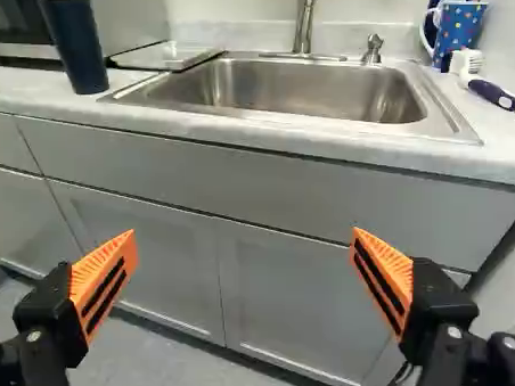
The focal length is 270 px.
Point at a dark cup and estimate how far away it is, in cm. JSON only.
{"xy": [74, 47], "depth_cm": 50.2}
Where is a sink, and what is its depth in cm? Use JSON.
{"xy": [323, 97], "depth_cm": 79.3}
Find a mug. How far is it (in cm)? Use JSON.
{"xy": [459, 31], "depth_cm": 60.7}
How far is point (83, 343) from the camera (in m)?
0.120
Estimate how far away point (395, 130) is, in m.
0.385
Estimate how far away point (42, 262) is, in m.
1.002
